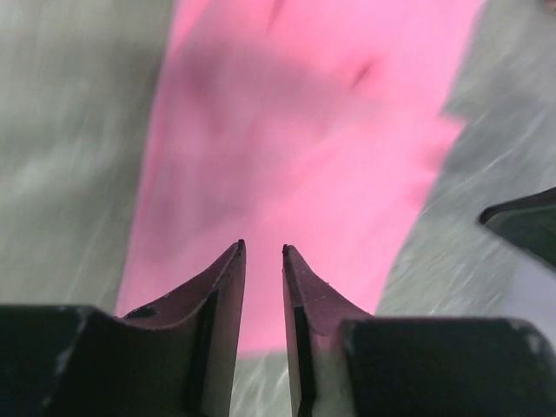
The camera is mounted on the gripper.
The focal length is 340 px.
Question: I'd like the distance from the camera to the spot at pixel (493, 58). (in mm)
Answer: 297 millimeters

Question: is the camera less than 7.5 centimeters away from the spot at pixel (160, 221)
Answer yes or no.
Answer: no

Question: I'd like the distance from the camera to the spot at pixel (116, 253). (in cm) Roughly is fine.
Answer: 17 centimeters

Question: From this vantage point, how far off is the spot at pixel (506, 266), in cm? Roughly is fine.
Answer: 52 centimeters

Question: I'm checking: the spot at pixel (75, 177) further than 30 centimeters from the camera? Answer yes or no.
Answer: no

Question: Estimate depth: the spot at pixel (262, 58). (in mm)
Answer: 177 millimeters

